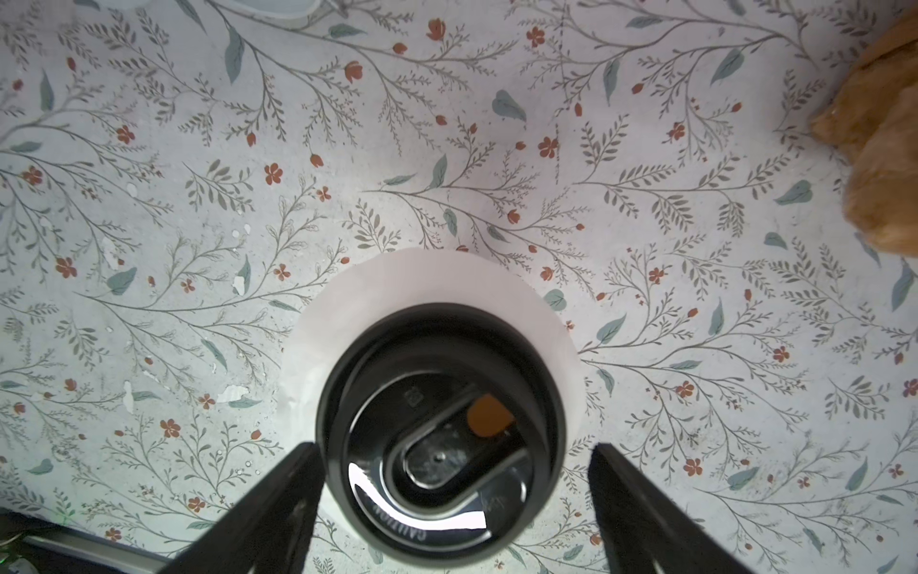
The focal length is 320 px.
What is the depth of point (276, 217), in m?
0.285
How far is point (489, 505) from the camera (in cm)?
10.7
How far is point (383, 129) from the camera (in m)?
0.274
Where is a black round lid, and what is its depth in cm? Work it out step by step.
Location: (438, 487)
Endpoints: (377, 323), (505, 544)
Span in pixels = √((505 - 377)² + (544 - 323)²) = 255 px
Real span ≈ 8.3 cm
Distance from the camera = focal length × real span / span in pixels = 320 × 8.3 / 255 = 10.4 cm
